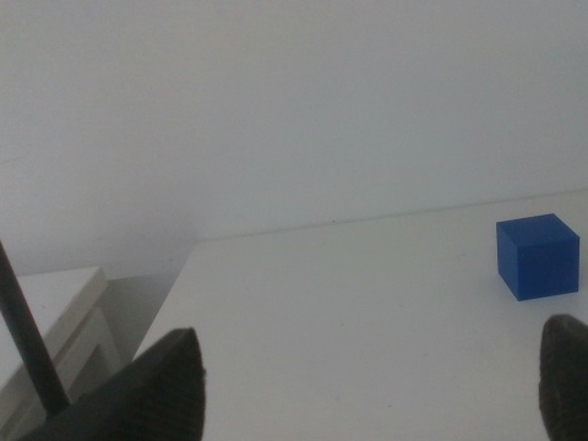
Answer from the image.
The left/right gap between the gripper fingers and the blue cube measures 13.4 cm right.
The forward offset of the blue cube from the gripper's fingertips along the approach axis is 29.4 cm.
